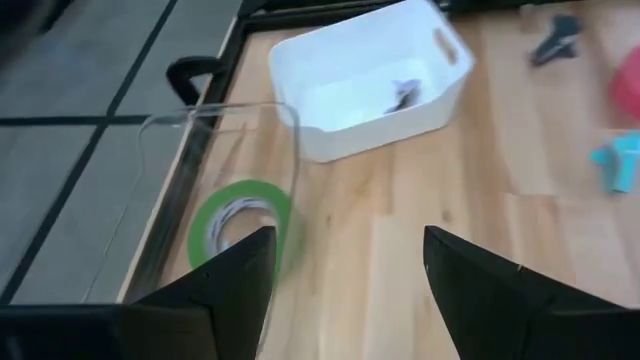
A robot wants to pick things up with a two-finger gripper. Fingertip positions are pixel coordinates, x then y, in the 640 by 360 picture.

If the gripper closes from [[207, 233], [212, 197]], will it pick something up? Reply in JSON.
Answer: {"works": false, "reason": "finger_hits_object"}

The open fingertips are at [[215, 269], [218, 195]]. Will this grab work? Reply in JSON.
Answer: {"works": true}

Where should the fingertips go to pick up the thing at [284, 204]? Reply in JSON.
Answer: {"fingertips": [[179, 249], [243, 227]]}

